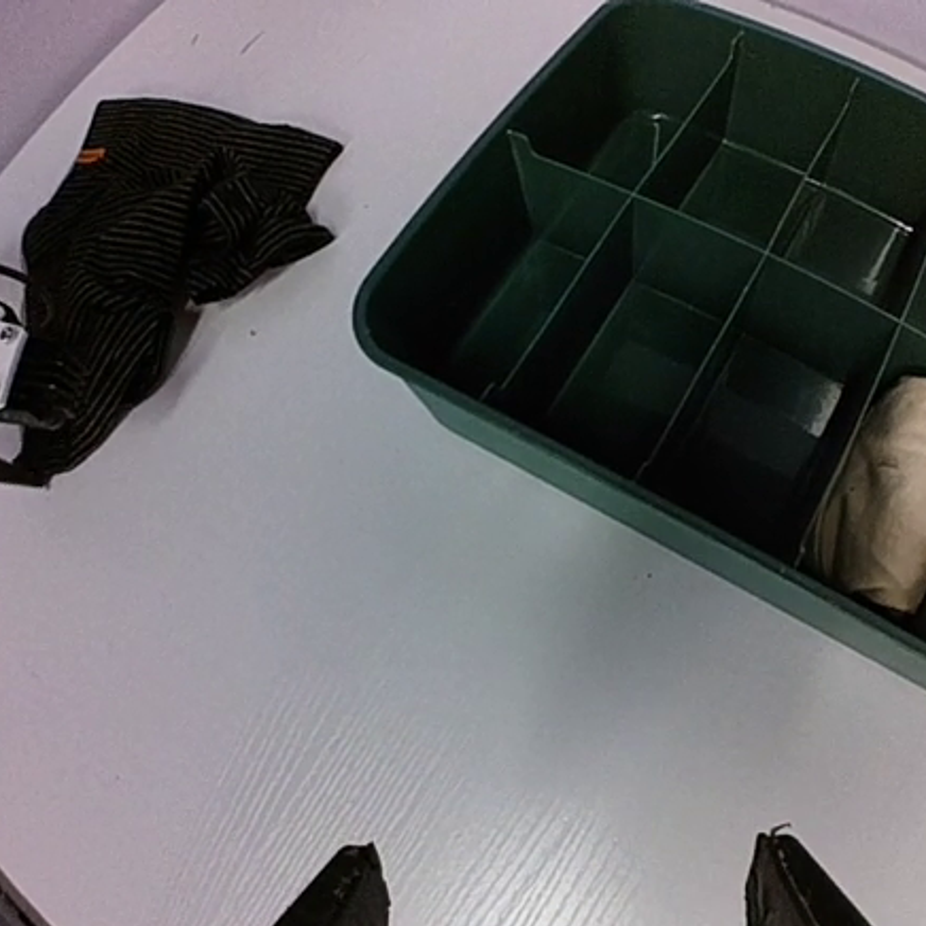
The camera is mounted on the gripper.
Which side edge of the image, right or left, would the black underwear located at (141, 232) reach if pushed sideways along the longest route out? right
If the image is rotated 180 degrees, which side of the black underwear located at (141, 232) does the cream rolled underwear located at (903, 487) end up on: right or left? left
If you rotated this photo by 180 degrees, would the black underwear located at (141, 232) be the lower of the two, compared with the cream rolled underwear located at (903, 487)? yes
